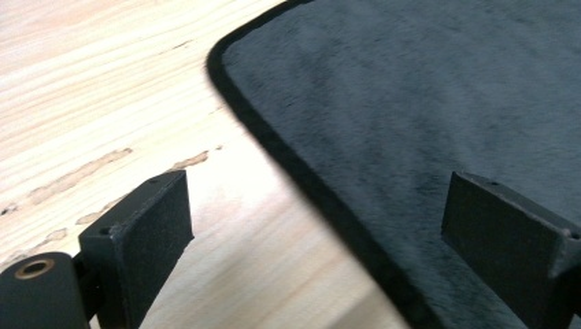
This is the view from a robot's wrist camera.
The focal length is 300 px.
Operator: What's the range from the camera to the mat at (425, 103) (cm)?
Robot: Approx. 16.0 cm.
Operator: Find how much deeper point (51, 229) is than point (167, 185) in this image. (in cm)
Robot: Approx. 4.3 cm.
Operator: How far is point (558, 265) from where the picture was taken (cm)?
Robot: Approx. 6.2 cm.
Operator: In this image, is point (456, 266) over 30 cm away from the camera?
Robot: No.
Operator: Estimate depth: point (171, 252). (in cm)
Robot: Approx. 8.3 cm.
